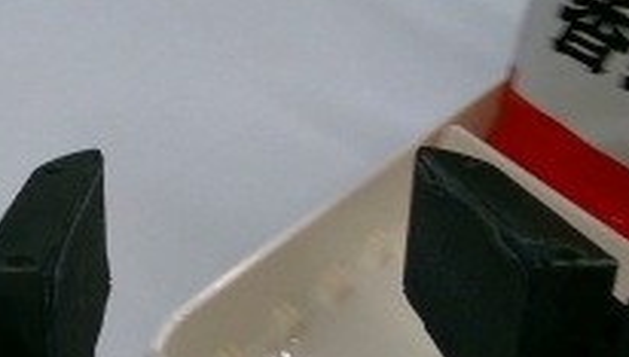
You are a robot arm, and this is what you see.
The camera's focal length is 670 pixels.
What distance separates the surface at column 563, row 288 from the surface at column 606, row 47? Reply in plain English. It's about 6.9in.
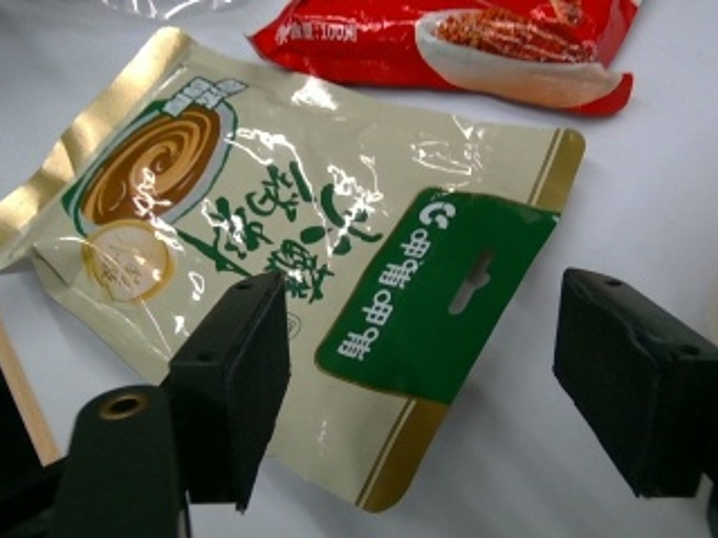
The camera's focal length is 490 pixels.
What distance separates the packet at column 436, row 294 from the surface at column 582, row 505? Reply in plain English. It's about 2.5in.
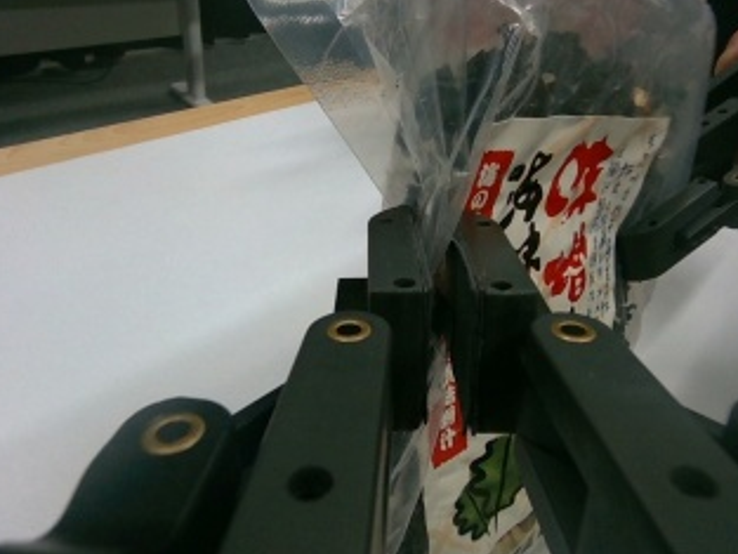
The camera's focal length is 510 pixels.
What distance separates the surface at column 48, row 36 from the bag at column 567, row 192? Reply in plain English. It's about 71.9in.
